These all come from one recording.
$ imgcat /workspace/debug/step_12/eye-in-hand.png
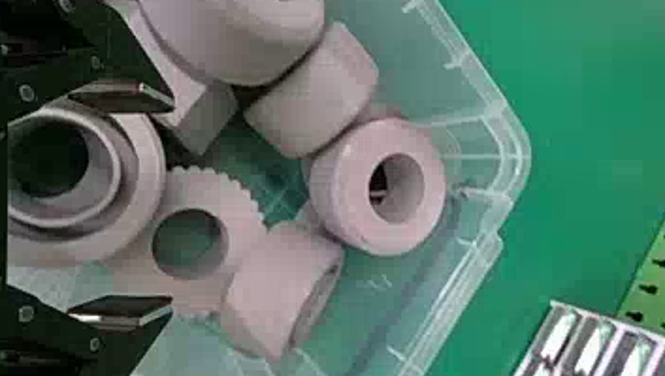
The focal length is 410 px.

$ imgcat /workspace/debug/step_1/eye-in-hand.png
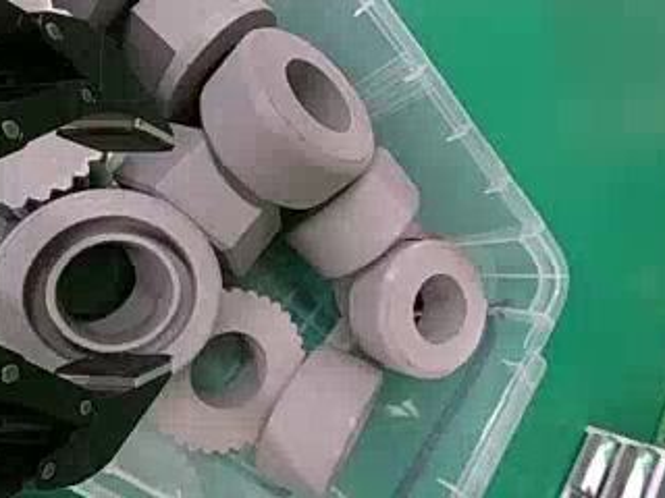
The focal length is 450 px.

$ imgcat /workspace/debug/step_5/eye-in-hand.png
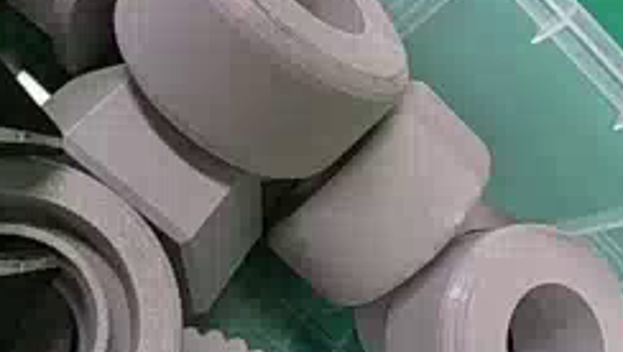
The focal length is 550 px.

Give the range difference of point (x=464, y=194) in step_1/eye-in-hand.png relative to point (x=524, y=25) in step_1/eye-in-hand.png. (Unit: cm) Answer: Looks like -20 centimetres.
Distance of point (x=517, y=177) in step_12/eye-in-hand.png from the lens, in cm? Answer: Approximately 29 centimetres.
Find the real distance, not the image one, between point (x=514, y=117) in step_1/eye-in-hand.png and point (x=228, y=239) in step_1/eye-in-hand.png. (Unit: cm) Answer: Best guess: 40 centimetres.
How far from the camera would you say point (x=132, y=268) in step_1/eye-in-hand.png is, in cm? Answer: 27 centimetres.
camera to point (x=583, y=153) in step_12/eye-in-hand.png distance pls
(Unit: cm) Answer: It's about 55 centimetres away.
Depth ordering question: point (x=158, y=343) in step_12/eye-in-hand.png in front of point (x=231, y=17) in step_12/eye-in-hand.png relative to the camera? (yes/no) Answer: No
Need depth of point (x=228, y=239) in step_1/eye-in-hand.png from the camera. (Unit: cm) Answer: I'd estimate 26 centimetres.
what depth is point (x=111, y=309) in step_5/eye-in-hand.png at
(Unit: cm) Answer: About 15 centimetres.
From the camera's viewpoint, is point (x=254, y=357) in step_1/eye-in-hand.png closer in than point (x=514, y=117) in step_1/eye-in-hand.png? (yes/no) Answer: Yes
